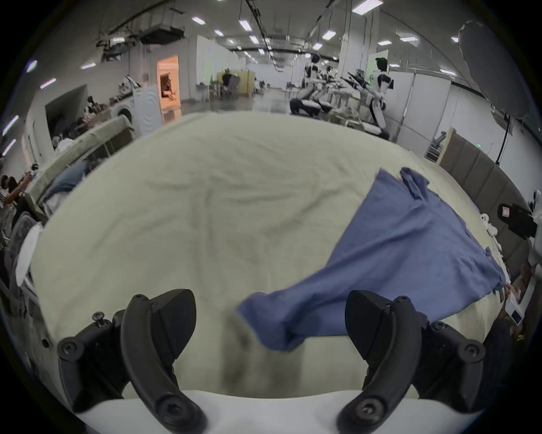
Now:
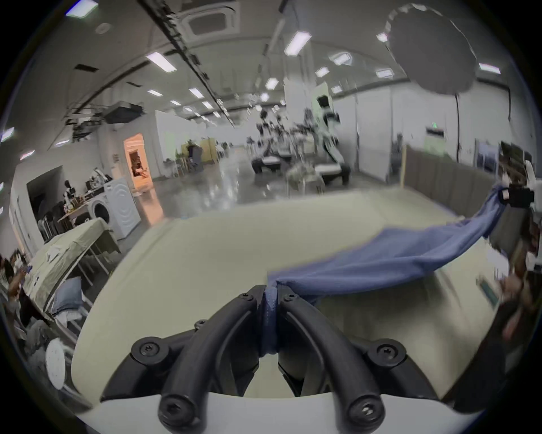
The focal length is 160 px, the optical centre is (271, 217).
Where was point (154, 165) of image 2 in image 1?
[185, 88]
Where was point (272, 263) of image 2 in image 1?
[324, 147]
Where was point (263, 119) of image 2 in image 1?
[313, 63]
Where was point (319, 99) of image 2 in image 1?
[378, 60]
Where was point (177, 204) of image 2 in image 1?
hidden
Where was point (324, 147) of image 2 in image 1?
[370, 106]
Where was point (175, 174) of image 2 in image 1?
[206, 99]
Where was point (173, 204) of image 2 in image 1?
hidden
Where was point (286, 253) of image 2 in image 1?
[337, 146]
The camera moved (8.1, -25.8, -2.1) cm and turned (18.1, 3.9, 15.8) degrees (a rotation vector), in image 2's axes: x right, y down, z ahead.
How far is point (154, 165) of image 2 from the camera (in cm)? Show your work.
Match in image 1: (185, 88)
Lens distortion: too large to triangulate
Depth ≈ 552.3 cm
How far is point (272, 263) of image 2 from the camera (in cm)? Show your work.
Match in image 1: (324, 147)
Lens distortion: too large to triangulate
Depth ≈ 53.4 cm
